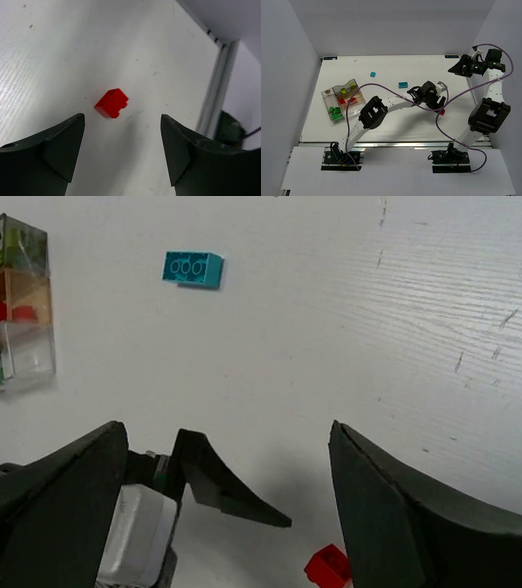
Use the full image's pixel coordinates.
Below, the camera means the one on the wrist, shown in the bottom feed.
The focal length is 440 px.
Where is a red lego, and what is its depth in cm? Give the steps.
Position in the image: (327, 570)
Edge pixels: (314, 554), (345, 586)
Size in the image = sqrt((345 - 314)**2 + (586 - 554)**2) = 45 px
Actual size ~ 3.2 cm
Distance = focal length * actual size / size in the image = 440 * 3.2 / 45 = 31.3 cm
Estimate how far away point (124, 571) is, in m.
0.187
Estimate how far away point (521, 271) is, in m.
0.295
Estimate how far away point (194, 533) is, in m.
0.466
